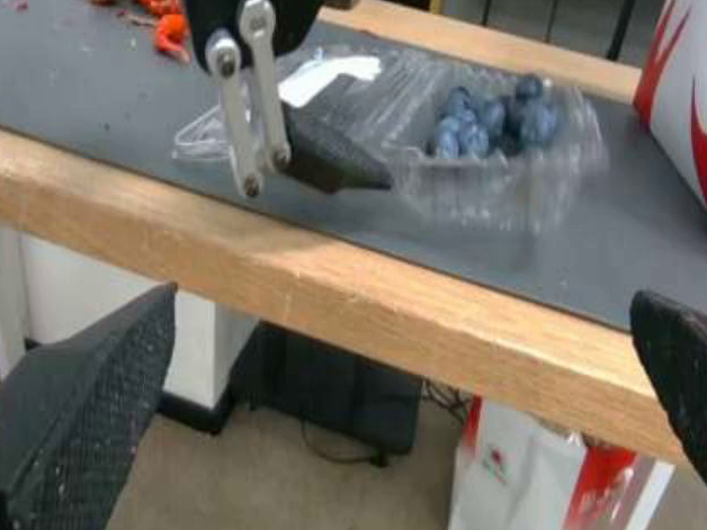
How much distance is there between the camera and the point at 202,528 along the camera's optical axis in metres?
1.04

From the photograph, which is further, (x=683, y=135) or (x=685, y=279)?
(x=683, y=135)

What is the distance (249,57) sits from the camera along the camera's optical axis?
0.18 m

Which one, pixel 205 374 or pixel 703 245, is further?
pixel 205 374

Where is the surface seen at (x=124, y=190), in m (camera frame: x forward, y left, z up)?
(0.249, 0.104, 0.025)

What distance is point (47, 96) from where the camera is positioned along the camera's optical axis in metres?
0.31

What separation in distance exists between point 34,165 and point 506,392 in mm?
224

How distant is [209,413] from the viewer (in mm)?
1184

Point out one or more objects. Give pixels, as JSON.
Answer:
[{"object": "container", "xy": [479, 142]}]

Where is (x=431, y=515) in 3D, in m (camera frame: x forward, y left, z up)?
(1.147, -0.166, -0.400)

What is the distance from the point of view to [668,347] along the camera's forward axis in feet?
0.34

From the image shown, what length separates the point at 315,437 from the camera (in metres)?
1.24

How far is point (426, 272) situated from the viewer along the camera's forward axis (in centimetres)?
24.0

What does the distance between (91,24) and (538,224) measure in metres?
0.37

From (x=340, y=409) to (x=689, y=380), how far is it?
3.792 ft

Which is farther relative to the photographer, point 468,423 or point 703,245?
point 468,423

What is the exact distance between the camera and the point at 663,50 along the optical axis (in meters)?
0.45

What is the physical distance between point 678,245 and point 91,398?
1.046ft
